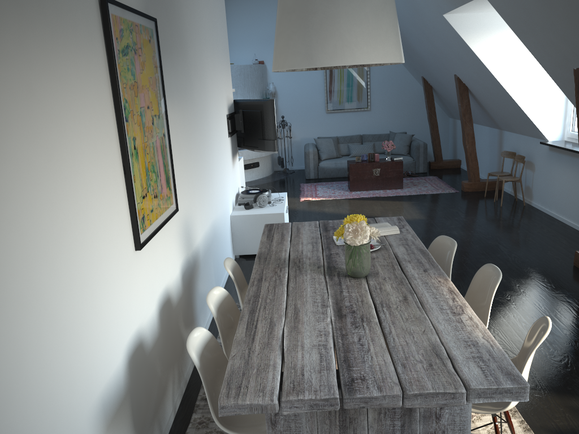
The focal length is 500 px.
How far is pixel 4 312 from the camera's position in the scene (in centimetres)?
142

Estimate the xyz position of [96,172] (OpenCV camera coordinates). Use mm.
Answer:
(-805, -186, 2097)

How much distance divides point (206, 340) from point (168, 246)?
89 cm

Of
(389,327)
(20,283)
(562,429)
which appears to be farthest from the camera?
(562,429)

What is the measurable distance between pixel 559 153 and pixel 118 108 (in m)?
5.78

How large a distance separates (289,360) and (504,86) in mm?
5589

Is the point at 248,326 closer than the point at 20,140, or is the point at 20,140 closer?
the point at 20,140

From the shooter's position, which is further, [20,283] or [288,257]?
[288,257]

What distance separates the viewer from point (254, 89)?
10165 mm

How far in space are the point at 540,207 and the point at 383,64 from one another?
5020 mm

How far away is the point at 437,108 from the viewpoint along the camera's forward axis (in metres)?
10.9

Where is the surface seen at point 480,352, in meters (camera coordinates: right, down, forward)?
(0.77, 0.55, 2.03)

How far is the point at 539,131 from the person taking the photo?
6.57m

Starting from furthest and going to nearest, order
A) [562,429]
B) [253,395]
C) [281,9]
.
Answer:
[562,429]
[281,9]
[253,395]

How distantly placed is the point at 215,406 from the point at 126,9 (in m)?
1.95

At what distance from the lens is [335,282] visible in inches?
112

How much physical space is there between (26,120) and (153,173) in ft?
3.95

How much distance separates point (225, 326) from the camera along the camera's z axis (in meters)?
2.80

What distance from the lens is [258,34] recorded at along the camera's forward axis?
34.8ft

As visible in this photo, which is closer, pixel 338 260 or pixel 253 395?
pixel 253 395

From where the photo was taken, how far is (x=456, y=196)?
7942mm

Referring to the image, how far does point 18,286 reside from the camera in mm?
1494

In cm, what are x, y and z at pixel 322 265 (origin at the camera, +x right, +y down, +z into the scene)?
(20, 30, 312)
